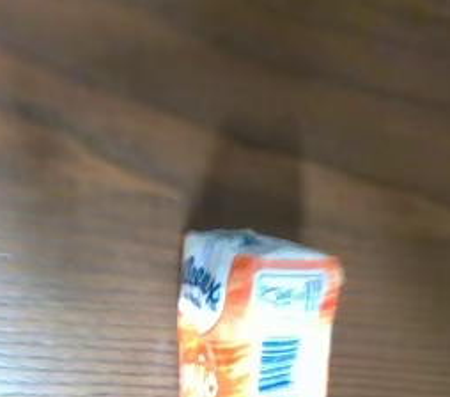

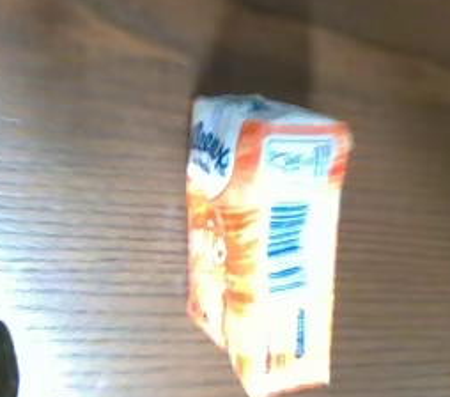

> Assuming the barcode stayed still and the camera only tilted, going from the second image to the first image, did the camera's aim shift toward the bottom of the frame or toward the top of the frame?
toward the top of the frame
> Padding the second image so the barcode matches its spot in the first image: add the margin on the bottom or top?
top
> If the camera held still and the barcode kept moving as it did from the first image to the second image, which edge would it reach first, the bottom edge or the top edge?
the top edge
